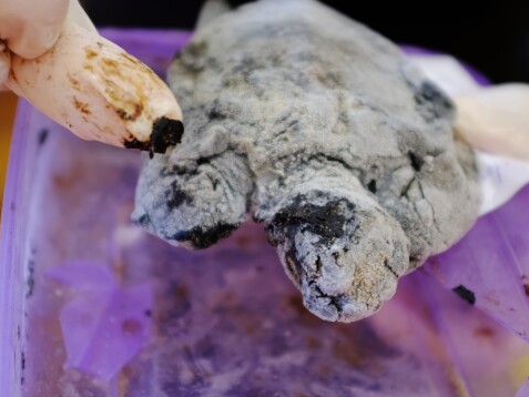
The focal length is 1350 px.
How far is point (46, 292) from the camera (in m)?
0.460
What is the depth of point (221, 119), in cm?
43.4
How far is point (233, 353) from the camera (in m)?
0.459
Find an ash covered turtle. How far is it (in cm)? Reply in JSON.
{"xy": [313, 153], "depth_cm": 42.0}
